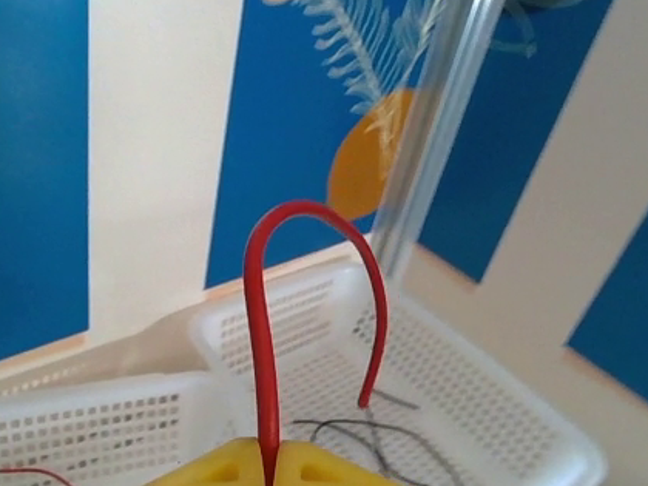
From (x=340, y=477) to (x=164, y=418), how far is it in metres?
0.50

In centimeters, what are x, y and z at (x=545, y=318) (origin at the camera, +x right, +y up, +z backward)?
(23.6, -8.2, -67.7)

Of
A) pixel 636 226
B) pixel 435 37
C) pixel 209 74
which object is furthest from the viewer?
pixel 435 37

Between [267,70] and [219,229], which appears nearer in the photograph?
[267,70]

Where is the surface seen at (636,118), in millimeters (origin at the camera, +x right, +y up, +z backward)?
(275, 110, -565)

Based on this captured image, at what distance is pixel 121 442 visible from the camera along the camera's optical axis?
528 millimetres

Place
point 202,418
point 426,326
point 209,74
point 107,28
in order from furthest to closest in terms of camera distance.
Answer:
1. point 426,326
2. point 202,418
3. point 209,74
4. point 107,28

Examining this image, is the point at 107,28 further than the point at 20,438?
No

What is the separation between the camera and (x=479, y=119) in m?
0.67

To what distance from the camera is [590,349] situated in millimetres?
648

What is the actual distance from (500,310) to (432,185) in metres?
0.16

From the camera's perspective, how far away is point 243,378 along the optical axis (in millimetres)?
667

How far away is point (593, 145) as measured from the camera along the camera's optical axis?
1.960 feet

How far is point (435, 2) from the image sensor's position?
615 mm

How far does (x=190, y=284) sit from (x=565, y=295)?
1.266 feet

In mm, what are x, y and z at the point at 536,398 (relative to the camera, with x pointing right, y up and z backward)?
(209, -155, -624)

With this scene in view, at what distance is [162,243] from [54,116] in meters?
0.17

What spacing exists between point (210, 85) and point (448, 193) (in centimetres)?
34.8

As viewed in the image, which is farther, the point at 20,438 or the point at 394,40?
the point at 394,40

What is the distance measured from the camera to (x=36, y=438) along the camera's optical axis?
488mm

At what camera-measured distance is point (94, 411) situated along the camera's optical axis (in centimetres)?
50.4

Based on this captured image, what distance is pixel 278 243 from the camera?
25.62 inches

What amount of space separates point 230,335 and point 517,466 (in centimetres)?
32.2
